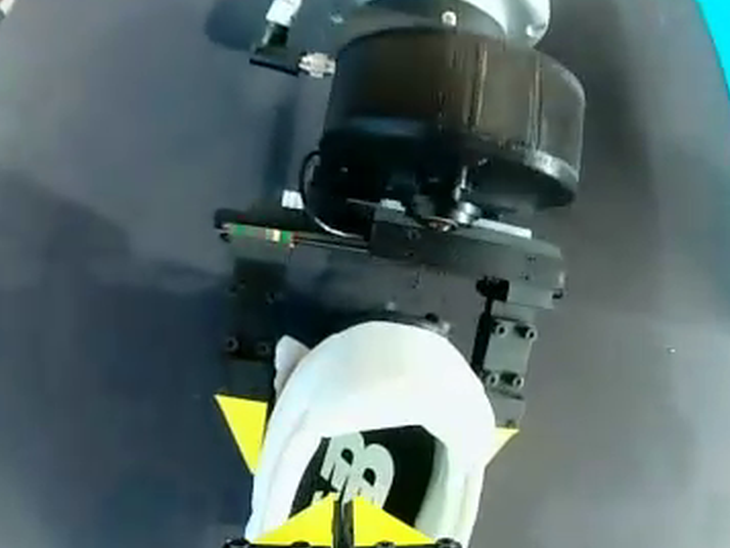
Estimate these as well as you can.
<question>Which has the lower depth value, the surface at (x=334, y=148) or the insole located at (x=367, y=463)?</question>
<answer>the surface at (x=334, y=148)</answer>
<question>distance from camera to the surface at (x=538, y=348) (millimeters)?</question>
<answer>about 215 mm</answer>
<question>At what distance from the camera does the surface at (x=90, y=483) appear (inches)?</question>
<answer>about 7.4 in</answer>
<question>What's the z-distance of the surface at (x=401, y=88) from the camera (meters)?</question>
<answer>about 0.082 m</answer>
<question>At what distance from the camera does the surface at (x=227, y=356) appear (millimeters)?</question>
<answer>about 147 mm</answer>
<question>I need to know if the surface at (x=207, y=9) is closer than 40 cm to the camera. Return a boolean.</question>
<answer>true</answer>
